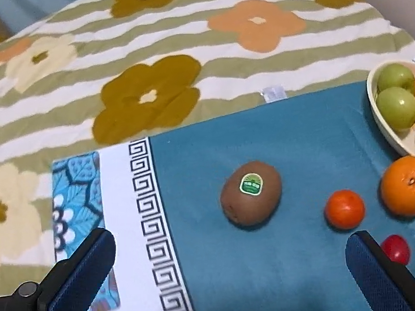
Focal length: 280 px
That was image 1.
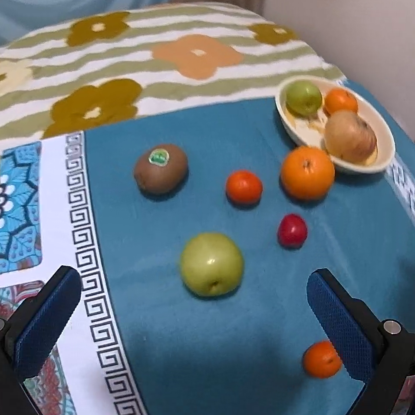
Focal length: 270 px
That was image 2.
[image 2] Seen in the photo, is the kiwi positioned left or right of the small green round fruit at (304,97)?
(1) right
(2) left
2
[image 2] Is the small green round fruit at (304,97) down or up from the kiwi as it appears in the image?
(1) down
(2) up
2
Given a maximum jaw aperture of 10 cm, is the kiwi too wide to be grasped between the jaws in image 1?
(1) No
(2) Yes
1
